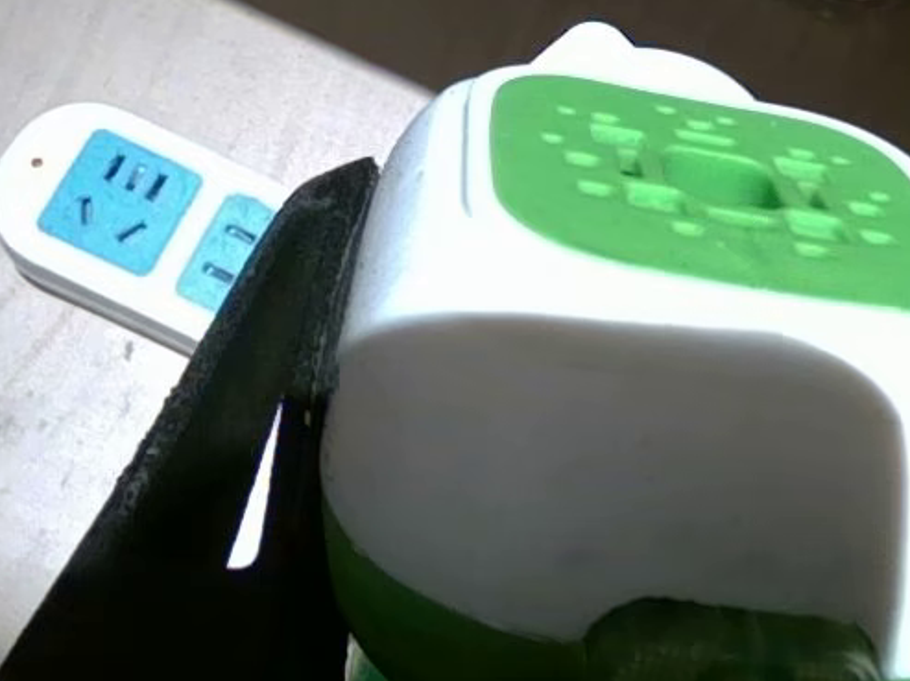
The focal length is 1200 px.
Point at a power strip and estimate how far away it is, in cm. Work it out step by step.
Position in the image: (131, 218)
Edges: (78, 303), (164, 129)
Size in the image = √((164 - 78)² + (303 - 129)²) = 194 px
Real size ≈ 5.5 cm
Depth = focal length × real size / size in the image = 1200 × 5.5 / 194 = 34.0 cm
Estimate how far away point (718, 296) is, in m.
0.071
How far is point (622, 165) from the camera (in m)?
0.085
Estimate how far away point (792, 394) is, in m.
0.069
